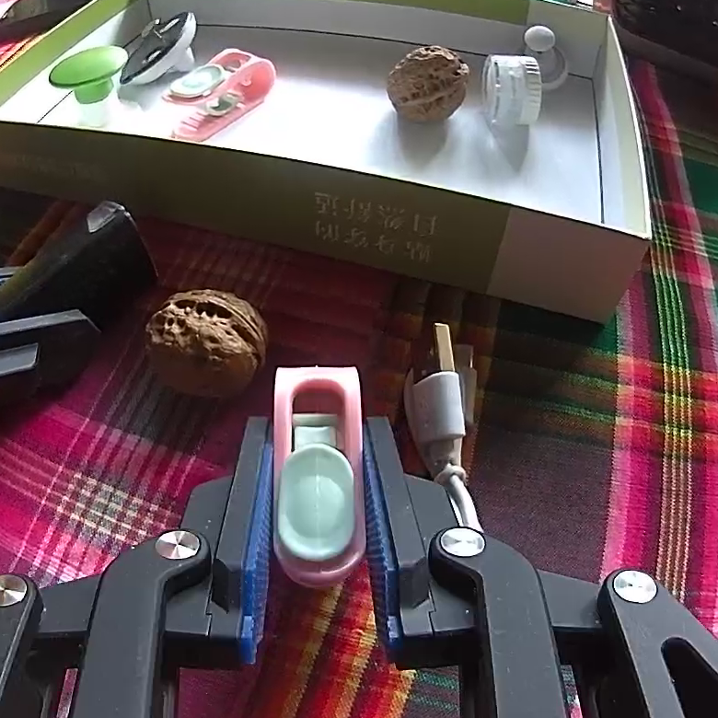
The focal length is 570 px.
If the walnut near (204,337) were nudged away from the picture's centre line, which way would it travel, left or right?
Left.
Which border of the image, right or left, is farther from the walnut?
Right.
